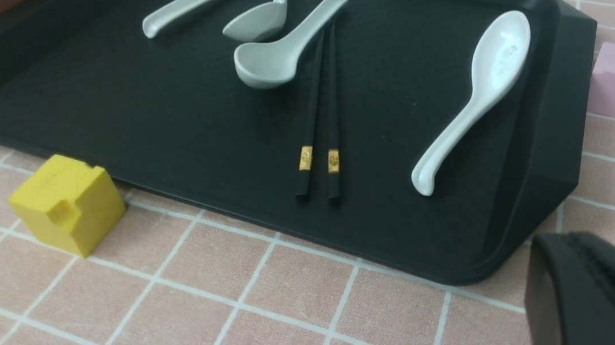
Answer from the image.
1. With the gripper opened to 3.7 cm, will the yellow cube at column 66, row 203 fit between the fingers?
no
2. For the chopsticks at column 333, row 106 and the yellow cube at column 66, row 203, whose distance to the camera is larger?
The chopsticks is deeper.
3. Distance, the yellow cube at column 66, row 203 to the chopsticks at column 333, row 106?
roughly 17.4 cm
